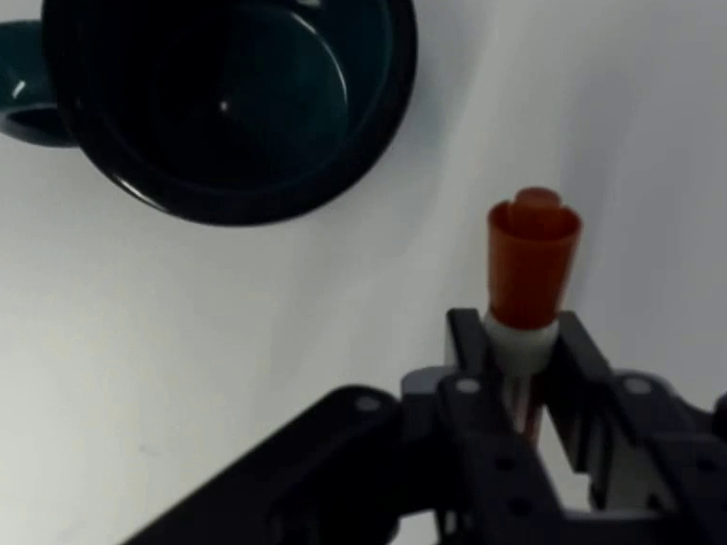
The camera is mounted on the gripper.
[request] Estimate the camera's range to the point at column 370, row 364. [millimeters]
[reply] Somewhere near 289 millimeters.
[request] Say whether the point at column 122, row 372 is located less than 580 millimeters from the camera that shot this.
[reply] Yes.
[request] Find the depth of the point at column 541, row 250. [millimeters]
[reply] 136 millimeters from the camera.
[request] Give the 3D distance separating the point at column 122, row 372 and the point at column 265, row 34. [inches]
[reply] About 5.6 inches apart.
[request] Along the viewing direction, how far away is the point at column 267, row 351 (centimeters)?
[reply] It's 28.4 centimeters away.
